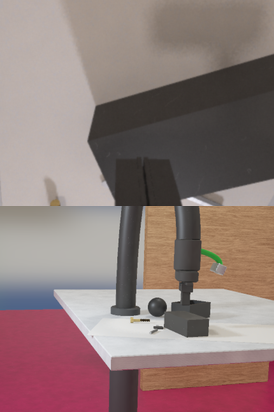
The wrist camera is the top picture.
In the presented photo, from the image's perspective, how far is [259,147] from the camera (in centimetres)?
12.7

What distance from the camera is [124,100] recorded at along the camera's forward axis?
14.9cm

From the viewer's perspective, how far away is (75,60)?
0.141m

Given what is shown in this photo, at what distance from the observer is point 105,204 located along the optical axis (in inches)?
7.85

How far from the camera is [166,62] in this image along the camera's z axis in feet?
0.476

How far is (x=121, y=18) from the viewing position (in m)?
0.131

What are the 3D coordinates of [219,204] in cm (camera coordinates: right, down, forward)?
(6.8, 8.5, 20.1)

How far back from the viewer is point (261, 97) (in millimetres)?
114

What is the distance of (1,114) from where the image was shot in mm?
155

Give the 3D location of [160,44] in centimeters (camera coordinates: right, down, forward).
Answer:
(1.4, -3.7, 14.0)

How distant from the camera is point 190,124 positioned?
118 mm

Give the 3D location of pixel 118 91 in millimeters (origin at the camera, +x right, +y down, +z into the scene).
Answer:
(-13, -8, 152)
